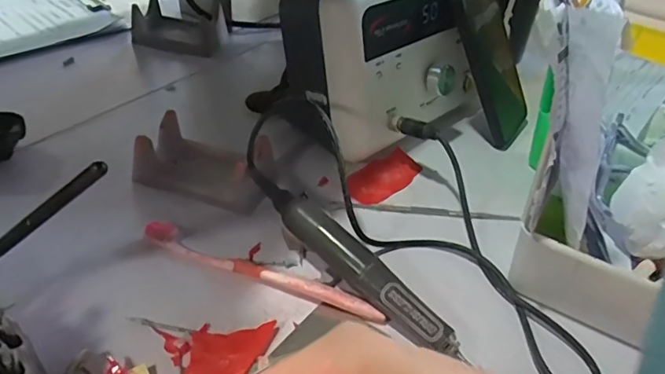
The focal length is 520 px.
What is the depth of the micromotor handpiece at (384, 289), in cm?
35.4
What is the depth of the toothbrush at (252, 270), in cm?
36.1
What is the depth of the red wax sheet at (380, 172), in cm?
46.4
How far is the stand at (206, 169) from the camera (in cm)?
42.5
